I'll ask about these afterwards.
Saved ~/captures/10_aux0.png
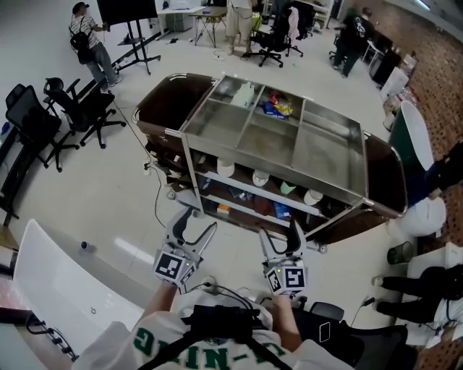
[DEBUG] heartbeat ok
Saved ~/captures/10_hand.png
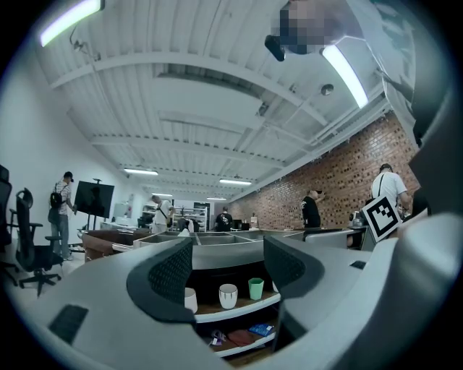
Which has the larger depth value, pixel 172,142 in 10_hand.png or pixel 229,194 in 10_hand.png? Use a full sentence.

Between pixel 172,142 in 10_hand.png and pixel 229,194 in 10_hand.png, the one lying at greater depth is pixel 229,194 in 10_hand.png.

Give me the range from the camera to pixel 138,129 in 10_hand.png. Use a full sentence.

The distance from the camera to pixel 138,129 in 10_hand.png is 1.88 metres.

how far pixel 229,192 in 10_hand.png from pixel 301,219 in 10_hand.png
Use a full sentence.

Going straight from pixel 229,192 in 10_hand.png to pixel 301,219 in 10_hand.png covers 3.50 metres.

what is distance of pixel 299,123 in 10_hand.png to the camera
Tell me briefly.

Pixel 299,123 in 10_hand.png sits 1.93 metres from the camera.

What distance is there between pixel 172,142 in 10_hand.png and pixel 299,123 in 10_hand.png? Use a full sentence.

The actual distance between pixel 172,142 in 10_hand.png and pixel 299,123 in 10_hand.png is close to 2.93 metres.

